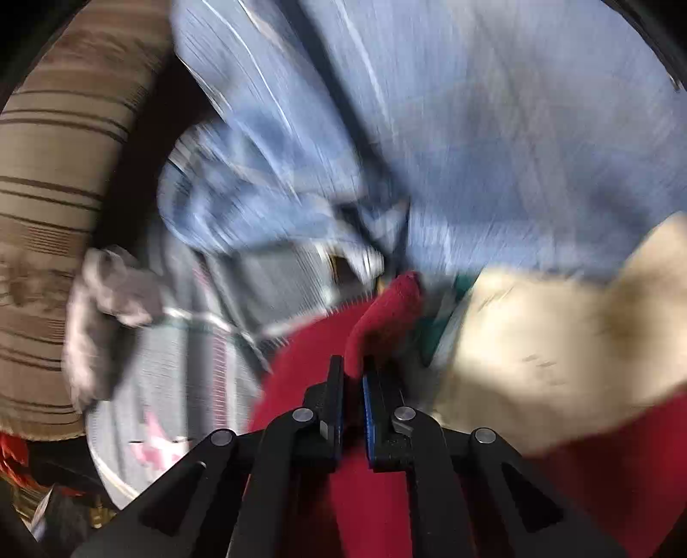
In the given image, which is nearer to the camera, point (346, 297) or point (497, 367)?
point (497, 367)

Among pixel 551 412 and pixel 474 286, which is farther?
pixel 474 286

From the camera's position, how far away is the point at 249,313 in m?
0.185

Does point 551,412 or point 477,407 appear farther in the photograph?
point 477,407

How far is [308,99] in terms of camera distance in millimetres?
140

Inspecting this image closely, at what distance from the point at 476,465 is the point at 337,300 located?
135mm

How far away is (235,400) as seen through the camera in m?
0.177

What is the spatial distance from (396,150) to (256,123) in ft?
0.381

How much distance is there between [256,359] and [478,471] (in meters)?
0.165

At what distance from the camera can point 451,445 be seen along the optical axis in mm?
65

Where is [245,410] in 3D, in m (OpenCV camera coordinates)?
(-0.078, 0.088, 0.175)

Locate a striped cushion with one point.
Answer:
(52, 172)

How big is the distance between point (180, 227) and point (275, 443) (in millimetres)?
213

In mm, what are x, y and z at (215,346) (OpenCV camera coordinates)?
(-102, 40, 182)

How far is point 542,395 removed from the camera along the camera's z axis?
8.7 centimetres

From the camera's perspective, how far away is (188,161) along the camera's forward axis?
0.205 m

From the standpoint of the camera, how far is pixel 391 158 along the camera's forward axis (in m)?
0.155

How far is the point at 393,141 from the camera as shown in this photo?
14.5cm
